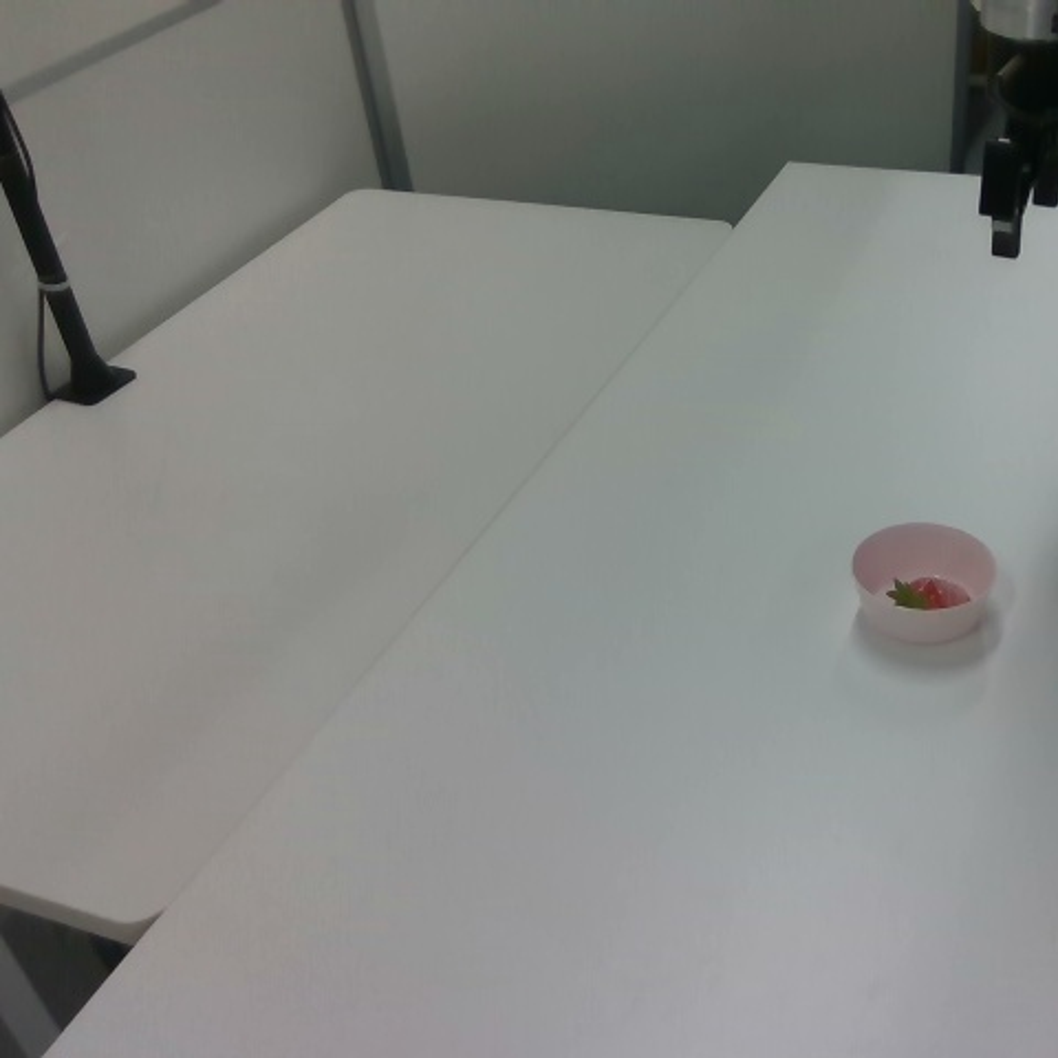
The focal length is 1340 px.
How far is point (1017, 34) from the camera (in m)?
0.958
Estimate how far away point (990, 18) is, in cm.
97.0
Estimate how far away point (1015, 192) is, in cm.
100.8
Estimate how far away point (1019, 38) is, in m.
0.959
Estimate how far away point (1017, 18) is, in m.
0.951
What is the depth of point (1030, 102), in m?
0.992
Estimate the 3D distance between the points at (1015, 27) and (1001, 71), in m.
0.040
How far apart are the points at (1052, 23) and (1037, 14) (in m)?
0.013
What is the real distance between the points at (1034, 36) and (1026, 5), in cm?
2.3
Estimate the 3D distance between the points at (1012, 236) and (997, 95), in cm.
10.8
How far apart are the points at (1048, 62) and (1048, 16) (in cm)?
3.7
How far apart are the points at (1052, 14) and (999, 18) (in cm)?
3.8
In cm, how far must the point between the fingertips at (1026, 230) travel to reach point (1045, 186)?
4.8
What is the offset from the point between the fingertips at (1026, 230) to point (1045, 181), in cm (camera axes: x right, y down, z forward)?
2.0, -4.3, 1.3
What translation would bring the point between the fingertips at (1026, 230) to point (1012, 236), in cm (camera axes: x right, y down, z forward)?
-2.2, 1.6, -4.8
